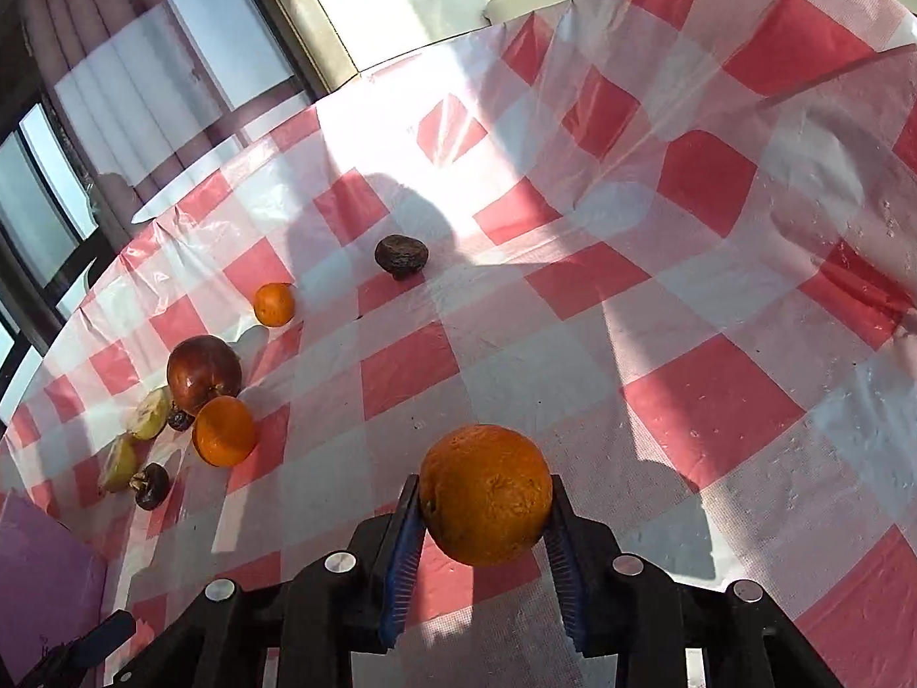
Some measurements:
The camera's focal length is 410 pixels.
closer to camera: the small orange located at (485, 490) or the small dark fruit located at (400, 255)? The small orange.
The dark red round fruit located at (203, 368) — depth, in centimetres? 25.7 cm.
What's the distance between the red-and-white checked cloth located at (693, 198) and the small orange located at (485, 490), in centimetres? 21.2 cm.
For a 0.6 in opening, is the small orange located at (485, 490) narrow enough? No.
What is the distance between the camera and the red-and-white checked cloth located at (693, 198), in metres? 0.199 m.
